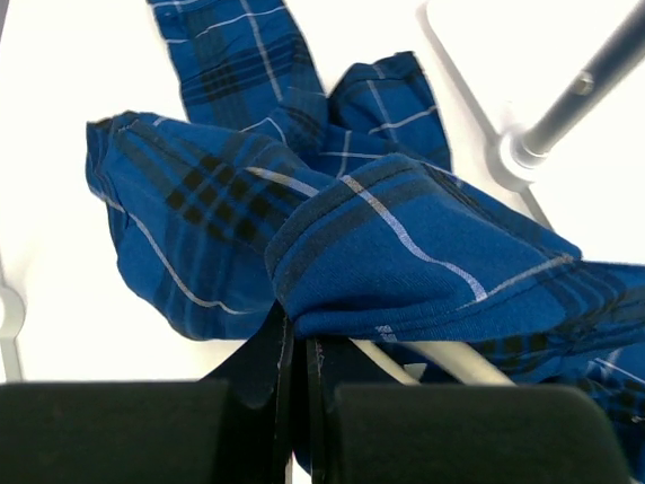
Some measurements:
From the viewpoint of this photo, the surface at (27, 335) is 0.397 metres away.
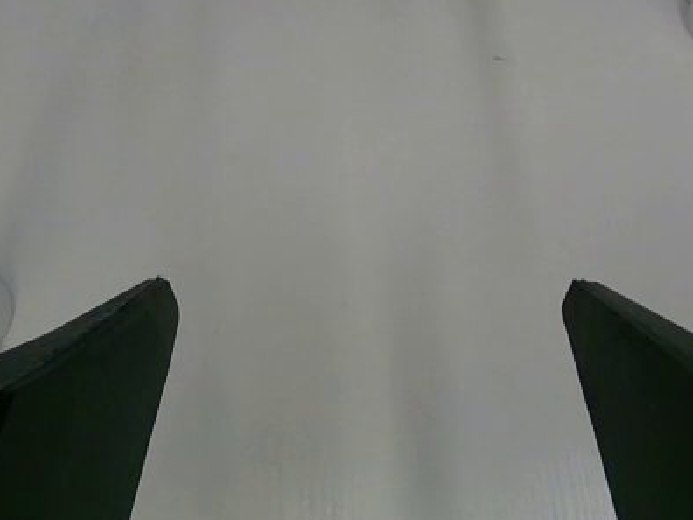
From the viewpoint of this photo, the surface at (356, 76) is 0.445 metres away.
